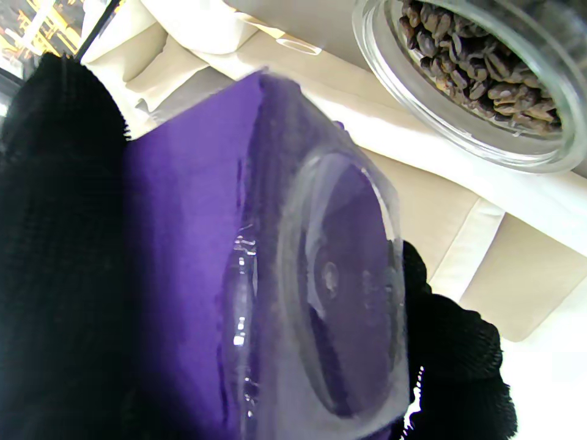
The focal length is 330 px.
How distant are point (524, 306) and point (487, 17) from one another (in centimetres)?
34.8

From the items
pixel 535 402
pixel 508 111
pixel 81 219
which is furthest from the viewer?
pixel 535 402

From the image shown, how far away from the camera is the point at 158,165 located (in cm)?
6.6

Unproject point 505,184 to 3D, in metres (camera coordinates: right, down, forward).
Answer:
(0.225, -0.037, 0.392)

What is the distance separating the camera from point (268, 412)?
0.055 metres

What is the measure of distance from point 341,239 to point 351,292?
1.3 cm

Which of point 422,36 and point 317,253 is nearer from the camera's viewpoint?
point 317,253

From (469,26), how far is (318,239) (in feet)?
0.323

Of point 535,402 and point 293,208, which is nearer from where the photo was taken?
point 293,208

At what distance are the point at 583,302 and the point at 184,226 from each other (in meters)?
0.413

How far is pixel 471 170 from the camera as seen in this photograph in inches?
16.18

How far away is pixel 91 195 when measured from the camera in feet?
0.197

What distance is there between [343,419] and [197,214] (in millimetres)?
54

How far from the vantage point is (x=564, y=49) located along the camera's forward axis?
94mm

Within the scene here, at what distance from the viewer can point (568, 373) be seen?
327mm

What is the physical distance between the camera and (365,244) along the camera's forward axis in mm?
88

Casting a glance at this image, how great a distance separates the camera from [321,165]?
0.074 metres

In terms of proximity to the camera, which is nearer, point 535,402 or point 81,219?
point 81,219

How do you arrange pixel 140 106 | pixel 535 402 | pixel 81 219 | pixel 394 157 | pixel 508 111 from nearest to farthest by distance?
pixel 81 219 → pixel 508 111 → pixel 535 402 → pixel 394 157 → pixel 140 106

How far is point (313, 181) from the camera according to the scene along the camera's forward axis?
0.071 metres

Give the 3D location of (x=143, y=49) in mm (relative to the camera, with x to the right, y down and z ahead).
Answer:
(-436, -496, 943)

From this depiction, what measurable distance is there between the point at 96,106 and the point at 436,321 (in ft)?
0.357

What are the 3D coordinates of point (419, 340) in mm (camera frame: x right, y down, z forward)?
(39, 38, 109)
